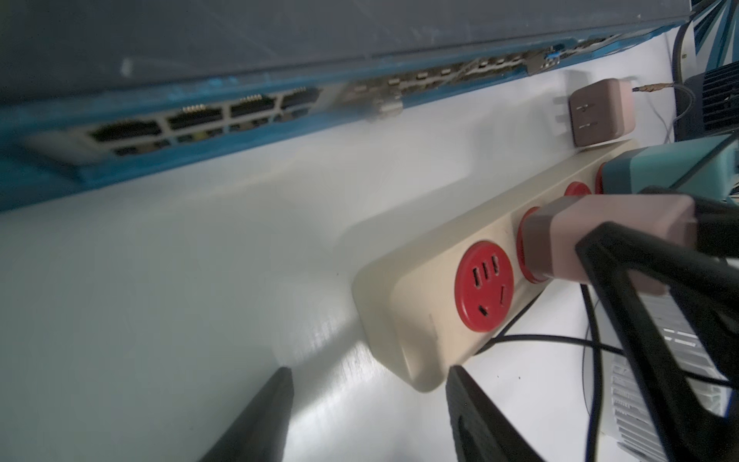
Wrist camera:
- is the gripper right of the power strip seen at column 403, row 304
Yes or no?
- No
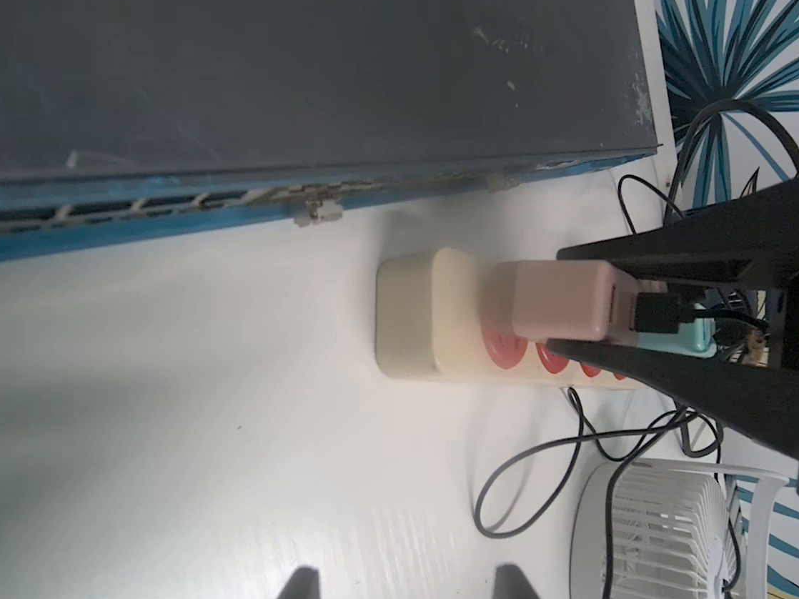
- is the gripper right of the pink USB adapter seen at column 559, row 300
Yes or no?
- No
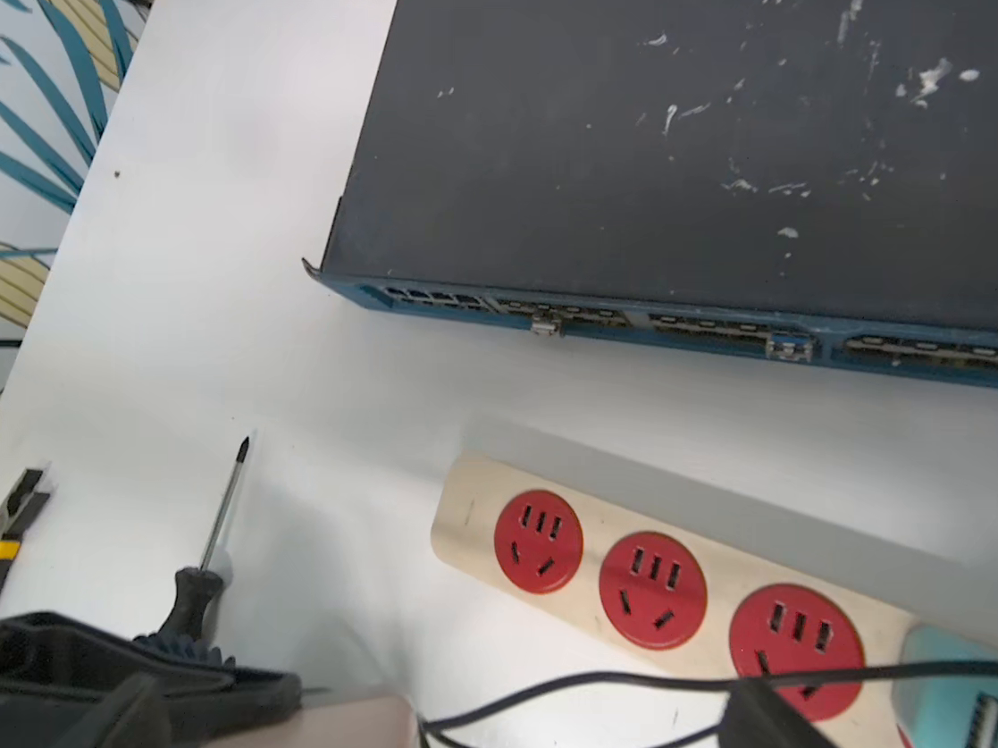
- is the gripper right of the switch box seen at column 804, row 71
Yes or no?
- No
